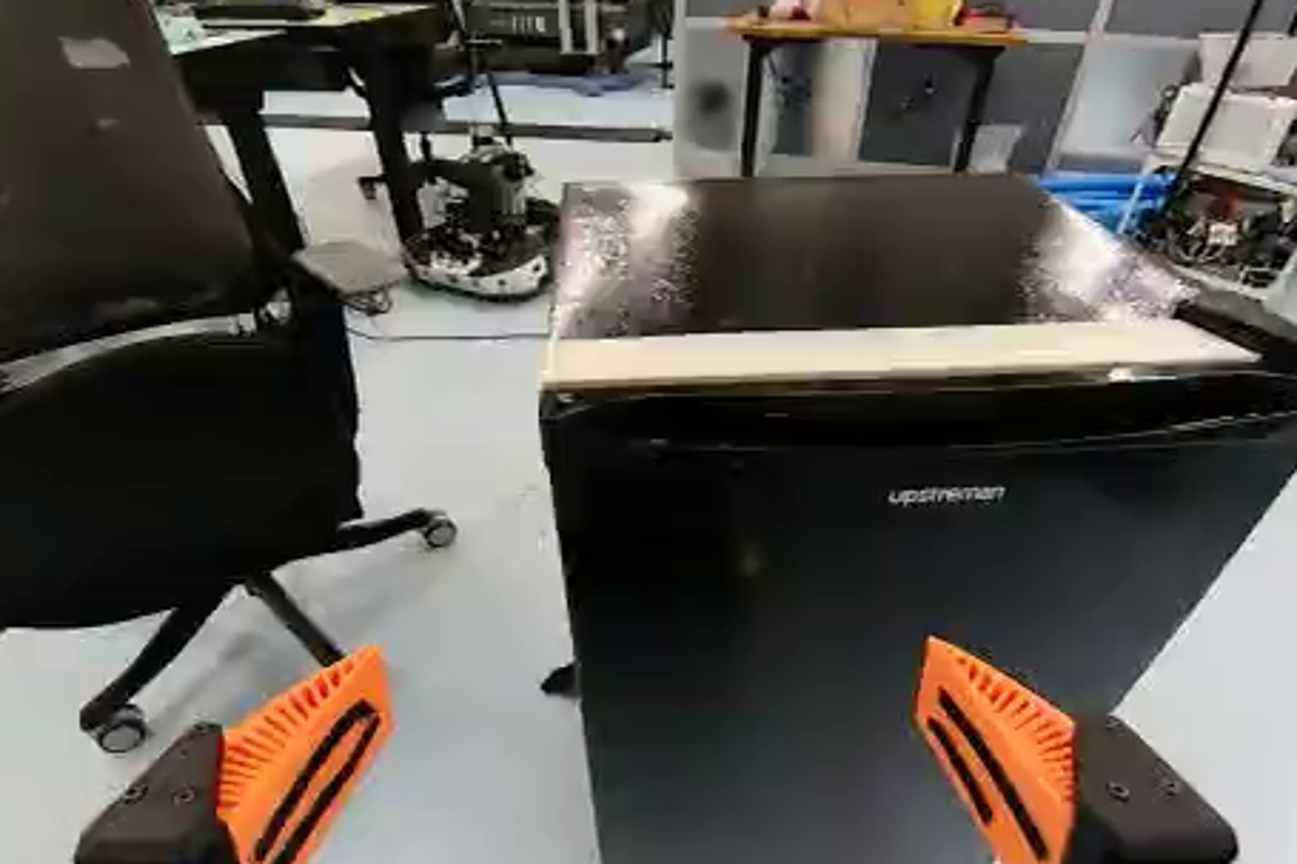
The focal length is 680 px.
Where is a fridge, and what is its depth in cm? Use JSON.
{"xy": [842, 255], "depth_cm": 50.2}
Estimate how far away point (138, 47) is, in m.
0.750
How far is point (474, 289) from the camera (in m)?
2.209
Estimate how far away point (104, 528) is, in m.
0.751
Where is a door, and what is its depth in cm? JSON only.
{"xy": [813, 585], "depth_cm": 44.2}
